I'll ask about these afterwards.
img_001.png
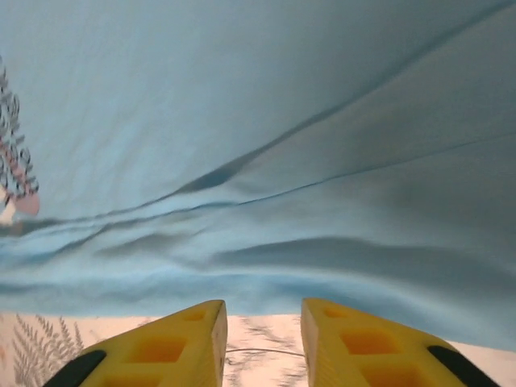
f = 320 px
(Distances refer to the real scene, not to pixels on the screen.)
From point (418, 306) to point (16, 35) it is 11.7 in.
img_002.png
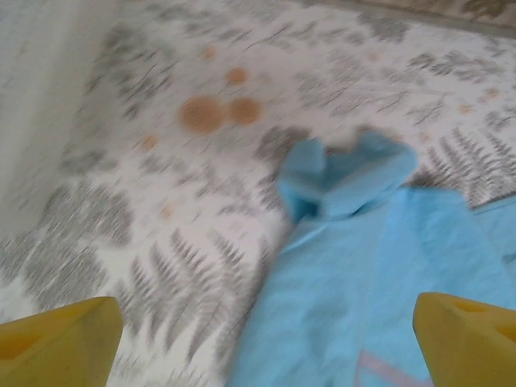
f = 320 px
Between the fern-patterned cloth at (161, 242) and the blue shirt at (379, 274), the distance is 7.2 in.
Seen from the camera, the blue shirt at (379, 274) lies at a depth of 10.4 in.
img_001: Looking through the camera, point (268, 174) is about 5.7 in away.
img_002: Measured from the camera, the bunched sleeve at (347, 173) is 10.5 in away.
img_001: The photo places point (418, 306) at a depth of 4.9 in.
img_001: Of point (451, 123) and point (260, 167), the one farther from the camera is point (260, 167).
